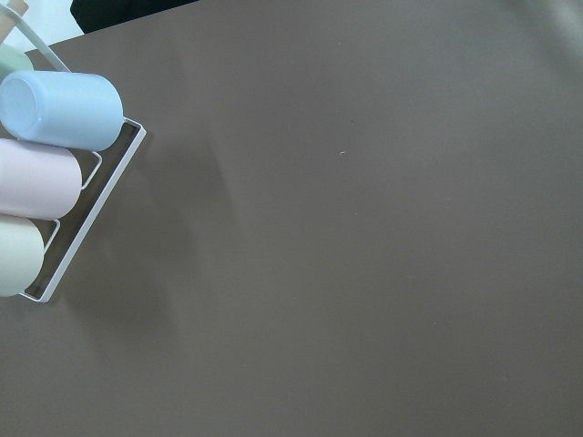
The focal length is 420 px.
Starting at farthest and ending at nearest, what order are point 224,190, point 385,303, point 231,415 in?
point 224,190, point 385,303, point 231,415

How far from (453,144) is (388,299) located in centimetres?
20.2

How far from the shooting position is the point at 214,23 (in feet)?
1.821

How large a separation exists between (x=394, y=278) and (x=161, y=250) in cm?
25.9

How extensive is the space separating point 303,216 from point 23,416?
35.6 centimetres

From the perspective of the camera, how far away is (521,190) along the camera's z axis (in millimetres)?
487

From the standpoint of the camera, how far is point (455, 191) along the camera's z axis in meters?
0.488

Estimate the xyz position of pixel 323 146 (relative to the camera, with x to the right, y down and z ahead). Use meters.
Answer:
(0.038, -0.089, 0.505)

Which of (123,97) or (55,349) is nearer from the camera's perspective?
(55,349)

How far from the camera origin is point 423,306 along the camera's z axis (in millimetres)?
453

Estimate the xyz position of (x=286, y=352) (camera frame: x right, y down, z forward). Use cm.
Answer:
(-0.6, 13.7, 44.1)

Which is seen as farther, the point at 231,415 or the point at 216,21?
the point at 216,21

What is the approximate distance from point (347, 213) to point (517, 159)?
212mm

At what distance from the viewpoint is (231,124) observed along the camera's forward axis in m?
0.515

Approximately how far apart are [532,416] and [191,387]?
1.129ft

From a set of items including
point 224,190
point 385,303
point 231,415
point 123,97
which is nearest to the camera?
point 231,415

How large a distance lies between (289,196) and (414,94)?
0.203 meters

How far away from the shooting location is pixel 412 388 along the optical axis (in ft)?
1.412

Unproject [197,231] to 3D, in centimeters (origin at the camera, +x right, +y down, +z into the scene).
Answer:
(-10.7, 1.2, 47.9)

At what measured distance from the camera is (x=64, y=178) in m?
0.390

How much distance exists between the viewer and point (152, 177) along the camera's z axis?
19.60 inches

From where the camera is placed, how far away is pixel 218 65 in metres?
0.538
